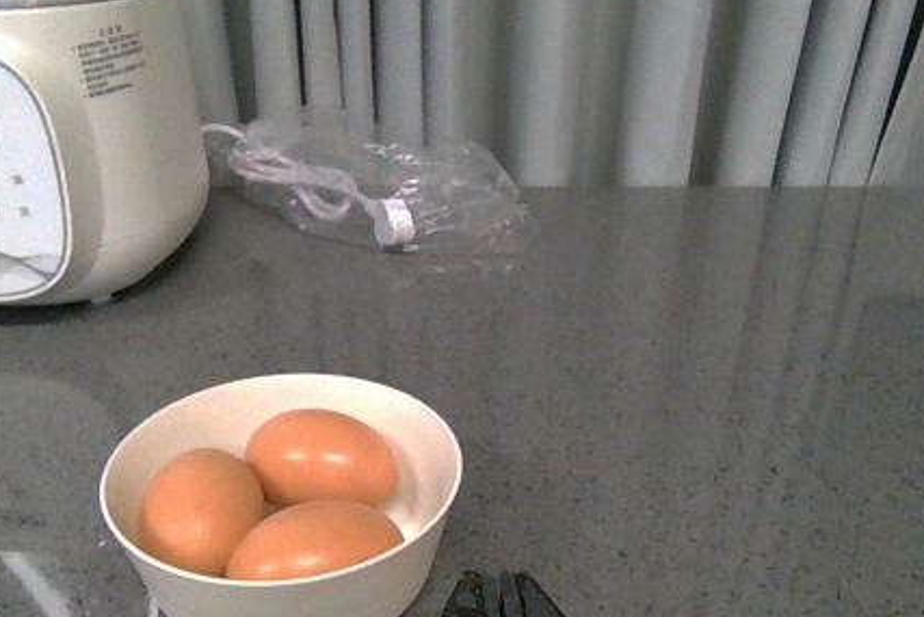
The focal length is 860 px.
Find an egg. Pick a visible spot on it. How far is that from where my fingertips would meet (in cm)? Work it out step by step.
Where the fingertips would meet: at (471, 595), depth ≈ 10.0 cm
Egg: at (319, 537), depth ≈ 25.7 cm
Forward = object depth - fingertip depth = 25.7 - 10.0 = 15.7 cm
Right of the fingertips ≈ -3.3 cm
Down from the fingertips ≈ 1.8 cm
Total distance = sqrt(forward^2 + right^2 + down^2) = sqrt(15.7^2 + (-3.3)^2 + 1.8^2) = 16.1 cm
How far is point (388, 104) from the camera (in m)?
0.675
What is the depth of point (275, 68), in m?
0.655
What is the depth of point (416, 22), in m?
0.639
